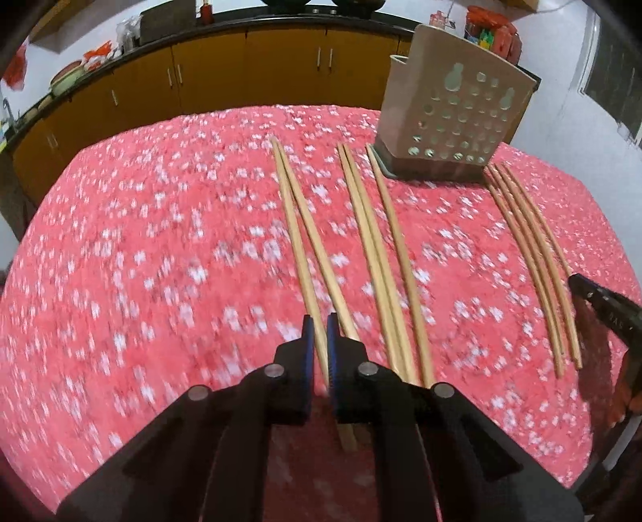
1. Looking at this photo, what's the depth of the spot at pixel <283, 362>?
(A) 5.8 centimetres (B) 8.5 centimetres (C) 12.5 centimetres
(B)
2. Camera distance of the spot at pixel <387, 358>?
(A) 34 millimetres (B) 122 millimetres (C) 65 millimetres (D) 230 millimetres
(B)
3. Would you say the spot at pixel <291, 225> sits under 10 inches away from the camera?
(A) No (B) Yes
(B)
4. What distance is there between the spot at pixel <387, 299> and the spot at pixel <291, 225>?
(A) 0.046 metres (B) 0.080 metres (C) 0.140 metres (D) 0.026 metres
(B)
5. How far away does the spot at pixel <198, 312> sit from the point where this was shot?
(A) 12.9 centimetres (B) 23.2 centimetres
(A)
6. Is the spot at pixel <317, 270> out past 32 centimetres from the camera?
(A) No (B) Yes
(A)
